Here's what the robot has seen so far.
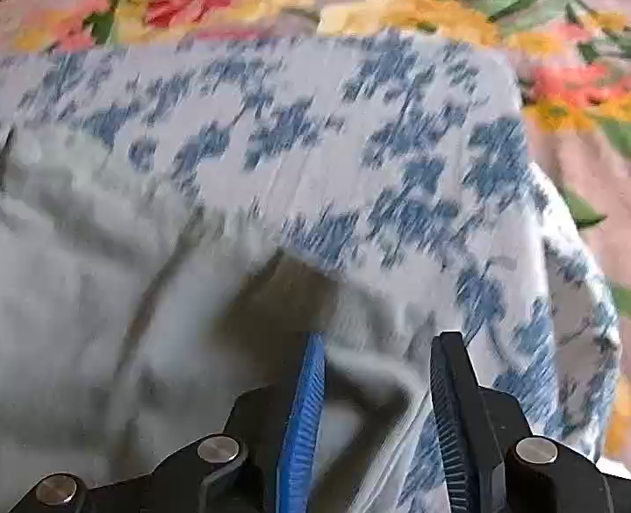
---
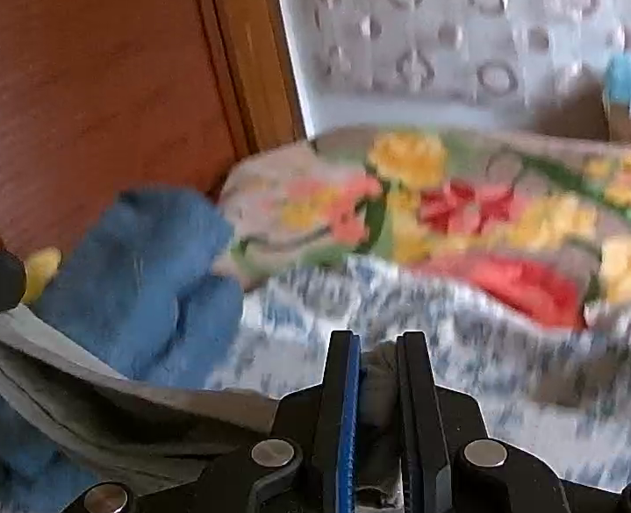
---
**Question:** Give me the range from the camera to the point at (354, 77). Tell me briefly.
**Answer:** 224.8 cm or so.

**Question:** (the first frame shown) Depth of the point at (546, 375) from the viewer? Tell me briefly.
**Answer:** The point at (546, 375) sits about 20.2 cm away.

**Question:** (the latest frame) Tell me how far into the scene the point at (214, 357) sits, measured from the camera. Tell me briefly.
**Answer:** Depth: 42.8 cm.

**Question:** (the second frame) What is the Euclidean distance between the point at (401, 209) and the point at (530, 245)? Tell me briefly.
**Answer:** Straight line: 26.6 cm.

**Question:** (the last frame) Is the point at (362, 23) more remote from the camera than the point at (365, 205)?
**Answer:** Yes

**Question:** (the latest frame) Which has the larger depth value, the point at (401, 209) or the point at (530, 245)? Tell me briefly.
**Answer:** Probably the point at (401, 209).

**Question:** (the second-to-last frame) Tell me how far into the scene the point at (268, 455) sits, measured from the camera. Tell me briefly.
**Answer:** About 8.2 cm.

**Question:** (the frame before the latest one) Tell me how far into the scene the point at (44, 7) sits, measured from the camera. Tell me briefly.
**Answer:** Looks like 104.1 cm.

